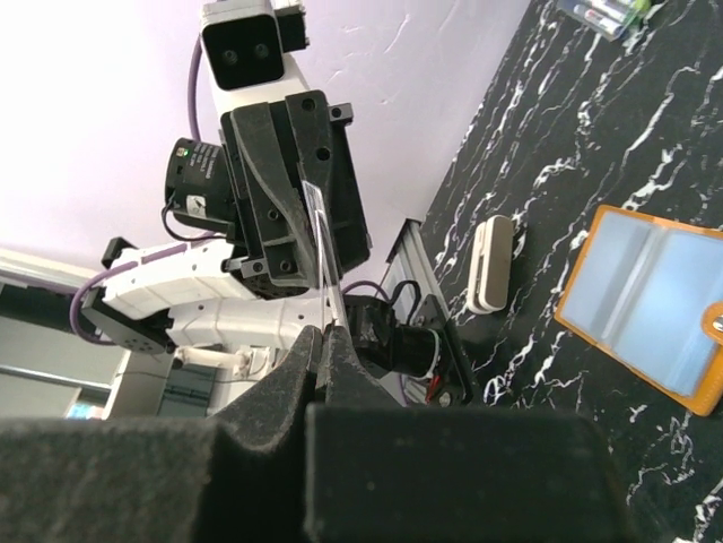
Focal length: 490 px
closest to lens, point column 471, row 304 or point column 59, row 396: point column 471, row 304
far object point column 372, row 342 vs point column 652, row 223: point column 372, row 342
farthest of point column 267, row 382 and point column 38, row 188: point column 38, row 188
